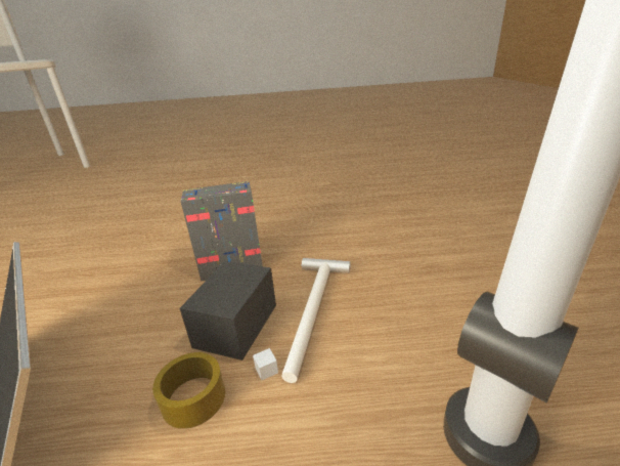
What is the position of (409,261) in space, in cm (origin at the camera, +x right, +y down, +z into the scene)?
(23.5, 6.8, 83.6)

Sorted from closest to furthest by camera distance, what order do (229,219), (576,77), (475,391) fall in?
1. (576,77)
2. (475,391)
3. (229,219)

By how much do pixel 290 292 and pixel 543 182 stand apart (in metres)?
0.540

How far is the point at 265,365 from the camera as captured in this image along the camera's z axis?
0.558 meters

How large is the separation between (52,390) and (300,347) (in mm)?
408

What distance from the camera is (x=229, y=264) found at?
2.285 feet

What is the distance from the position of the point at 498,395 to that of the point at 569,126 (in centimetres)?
28.5

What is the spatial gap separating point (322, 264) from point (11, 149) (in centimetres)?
230.9

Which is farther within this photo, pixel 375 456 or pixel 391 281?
pixel 391 281

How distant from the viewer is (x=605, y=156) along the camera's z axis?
285mm

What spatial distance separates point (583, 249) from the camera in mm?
314

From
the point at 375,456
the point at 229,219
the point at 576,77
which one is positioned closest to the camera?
the point at 576,77

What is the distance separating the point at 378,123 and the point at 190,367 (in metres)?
1.892

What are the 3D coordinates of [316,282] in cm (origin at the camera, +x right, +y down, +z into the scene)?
(1.3, 10.4, 74.7)

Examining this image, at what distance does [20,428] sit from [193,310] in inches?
11.40

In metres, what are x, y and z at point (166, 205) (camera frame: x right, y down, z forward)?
(-0.498, -0.095, 1.220)

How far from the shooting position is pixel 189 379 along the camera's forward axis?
0.576m

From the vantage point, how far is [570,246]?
1.025 ft

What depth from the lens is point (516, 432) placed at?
416 mm

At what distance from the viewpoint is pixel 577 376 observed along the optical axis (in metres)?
0.541

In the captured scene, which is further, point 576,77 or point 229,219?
point 229,219

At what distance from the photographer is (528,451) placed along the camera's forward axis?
41.8cm

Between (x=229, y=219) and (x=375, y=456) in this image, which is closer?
(x=375, y=456)
